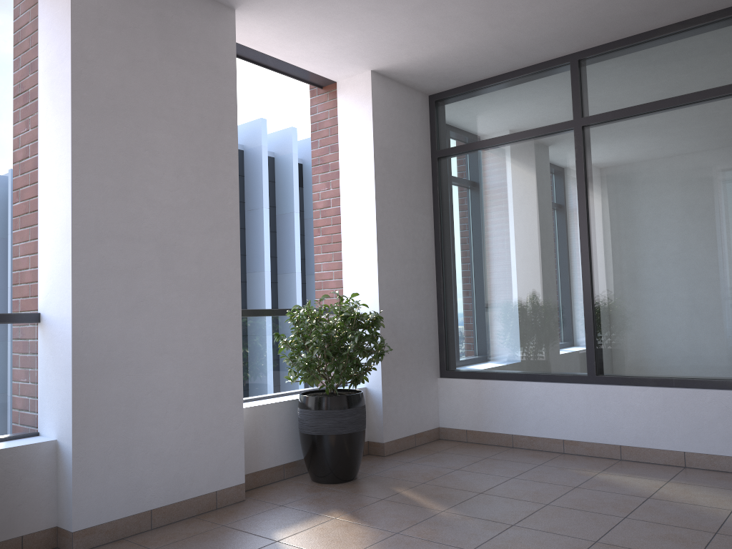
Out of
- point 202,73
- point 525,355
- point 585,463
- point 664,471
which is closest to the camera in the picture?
point 202,73

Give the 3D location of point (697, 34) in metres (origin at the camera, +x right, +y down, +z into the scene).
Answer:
(2.16, -1.56, 4.14)

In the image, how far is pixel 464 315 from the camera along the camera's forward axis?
17.0ft

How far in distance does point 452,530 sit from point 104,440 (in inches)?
67.4

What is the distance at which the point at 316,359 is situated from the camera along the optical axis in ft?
12.6

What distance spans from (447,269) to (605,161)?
1.50 meters

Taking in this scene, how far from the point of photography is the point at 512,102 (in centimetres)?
496

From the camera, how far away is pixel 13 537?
9.24ft

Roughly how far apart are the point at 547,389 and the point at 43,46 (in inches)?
152

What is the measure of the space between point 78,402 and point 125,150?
4.11 feet

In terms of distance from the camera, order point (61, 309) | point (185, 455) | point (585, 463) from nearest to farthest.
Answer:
point (61, 309), point (185, 455), point (585, 463)

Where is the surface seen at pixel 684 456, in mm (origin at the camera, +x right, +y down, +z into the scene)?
(2037, 1164, 4054)

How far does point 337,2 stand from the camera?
3773 millimetres

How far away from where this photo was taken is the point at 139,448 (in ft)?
10.3

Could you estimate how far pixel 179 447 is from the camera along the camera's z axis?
333cm

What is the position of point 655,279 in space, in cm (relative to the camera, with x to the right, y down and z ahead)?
(194, 3, 425)

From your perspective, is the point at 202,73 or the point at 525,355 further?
the point at 525,355

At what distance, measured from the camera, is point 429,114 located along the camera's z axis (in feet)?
17.8

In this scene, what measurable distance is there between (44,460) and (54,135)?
155 centimetres

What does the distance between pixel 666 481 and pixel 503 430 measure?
1.33 meters

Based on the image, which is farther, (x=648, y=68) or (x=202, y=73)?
(x=648, y=68)

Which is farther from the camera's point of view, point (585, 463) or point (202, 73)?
point (585, 463)

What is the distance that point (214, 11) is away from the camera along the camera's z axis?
3706 mm
